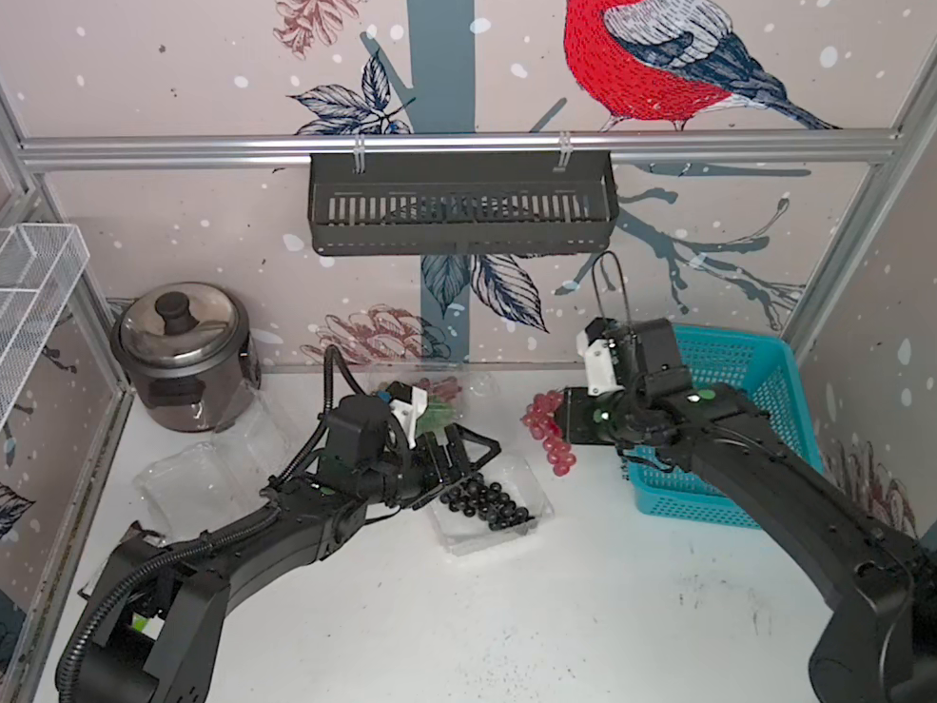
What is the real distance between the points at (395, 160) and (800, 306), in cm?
73.3
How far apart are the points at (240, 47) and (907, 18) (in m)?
0.821
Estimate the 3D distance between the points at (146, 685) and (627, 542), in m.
0.727
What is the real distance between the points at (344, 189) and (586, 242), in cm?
33.9
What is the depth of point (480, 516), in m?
1.017
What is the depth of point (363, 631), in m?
0.932
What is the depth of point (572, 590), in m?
0.960
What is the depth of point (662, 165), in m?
1.003
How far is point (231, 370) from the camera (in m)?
1.080
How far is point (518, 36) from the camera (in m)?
0.874
